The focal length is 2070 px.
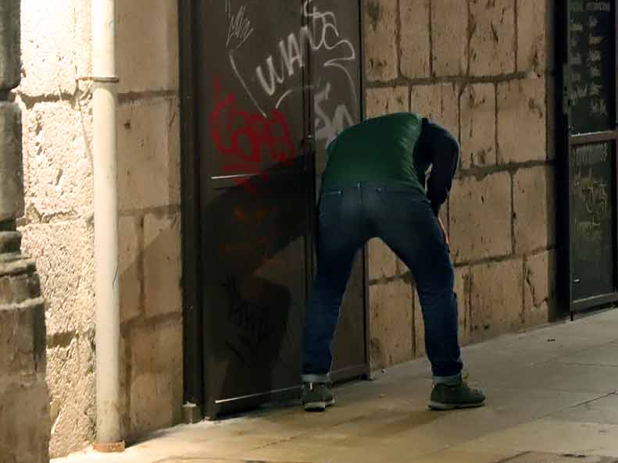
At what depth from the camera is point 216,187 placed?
9.27 meters

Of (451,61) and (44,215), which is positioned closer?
(44,215)

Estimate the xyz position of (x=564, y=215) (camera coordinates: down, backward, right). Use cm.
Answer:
(-9, -1224, 151)

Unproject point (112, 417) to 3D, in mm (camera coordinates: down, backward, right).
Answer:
(765, -8559, -806)

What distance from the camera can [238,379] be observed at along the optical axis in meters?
9.43

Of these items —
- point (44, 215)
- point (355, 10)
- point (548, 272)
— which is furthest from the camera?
point (548, 272)

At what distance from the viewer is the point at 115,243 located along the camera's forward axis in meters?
8.50

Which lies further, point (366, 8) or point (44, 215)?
point (366, 8)

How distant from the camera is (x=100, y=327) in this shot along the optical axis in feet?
27.9

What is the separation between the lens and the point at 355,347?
1030cm

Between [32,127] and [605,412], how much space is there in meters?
2.85

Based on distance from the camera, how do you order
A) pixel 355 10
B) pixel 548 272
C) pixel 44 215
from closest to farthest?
1. pixel 44 215
2. pixel 355 10
3. pixel 548 272

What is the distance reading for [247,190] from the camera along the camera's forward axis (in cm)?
946

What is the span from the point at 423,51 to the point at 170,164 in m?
2.39

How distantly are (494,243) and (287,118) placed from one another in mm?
2310

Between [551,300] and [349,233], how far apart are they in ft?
10.6

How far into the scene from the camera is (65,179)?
845 cm

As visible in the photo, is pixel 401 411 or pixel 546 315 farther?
pixel 546 315

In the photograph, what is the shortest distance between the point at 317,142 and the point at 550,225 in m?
2.66

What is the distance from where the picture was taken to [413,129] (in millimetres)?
9364

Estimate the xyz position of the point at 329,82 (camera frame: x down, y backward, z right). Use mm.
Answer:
(-725, -10086, 99)

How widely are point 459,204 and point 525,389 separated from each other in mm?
1740

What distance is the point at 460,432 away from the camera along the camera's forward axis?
885 centimetres
